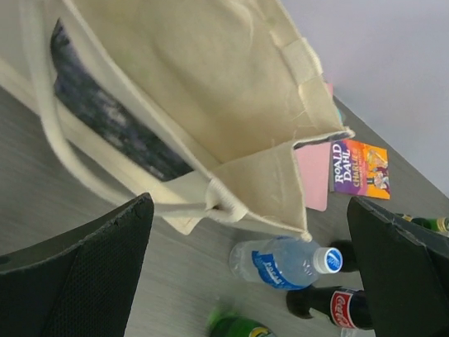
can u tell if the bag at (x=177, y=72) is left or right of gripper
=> left
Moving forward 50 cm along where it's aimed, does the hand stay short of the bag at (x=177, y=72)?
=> no
